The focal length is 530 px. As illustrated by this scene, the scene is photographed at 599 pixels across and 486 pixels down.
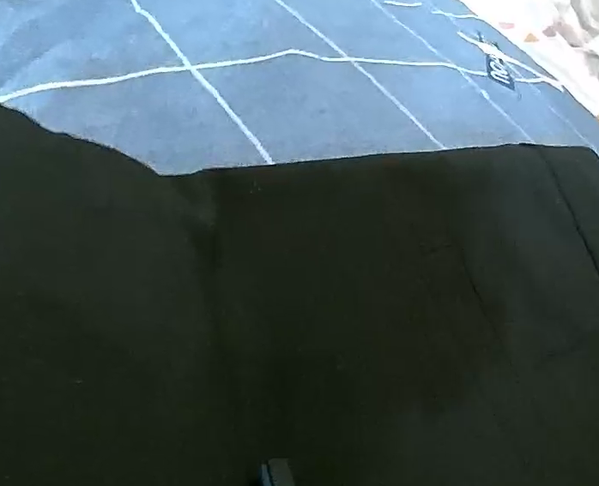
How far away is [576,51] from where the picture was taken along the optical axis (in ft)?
2.864

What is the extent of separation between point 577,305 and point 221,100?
0.631 ft

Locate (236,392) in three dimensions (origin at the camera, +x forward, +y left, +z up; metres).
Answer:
(0.129, 0.016, -0.038)

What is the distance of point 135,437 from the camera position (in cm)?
10.4

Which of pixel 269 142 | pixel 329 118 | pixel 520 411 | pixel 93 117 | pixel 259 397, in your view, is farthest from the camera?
pixel 329 118

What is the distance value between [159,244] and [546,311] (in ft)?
0.473

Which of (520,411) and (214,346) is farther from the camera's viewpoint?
(520,411)

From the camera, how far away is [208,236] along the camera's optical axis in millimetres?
159

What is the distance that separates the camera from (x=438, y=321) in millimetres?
171

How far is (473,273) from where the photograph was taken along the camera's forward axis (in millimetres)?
189

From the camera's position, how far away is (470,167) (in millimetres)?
227

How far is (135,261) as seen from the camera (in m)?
0.136

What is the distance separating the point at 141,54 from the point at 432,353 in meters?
0.219

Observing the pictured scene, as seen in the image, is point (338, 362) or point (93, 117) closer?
point (338, 362)

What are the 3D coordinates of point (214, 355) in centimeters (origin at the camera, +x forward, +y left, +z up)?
(13.2, 2.1, -2.9)

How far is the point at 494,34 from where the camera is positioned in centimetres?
57.5

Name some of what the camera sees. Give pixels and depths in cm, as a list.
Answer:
- black pants (290, 313): 15.4 cm
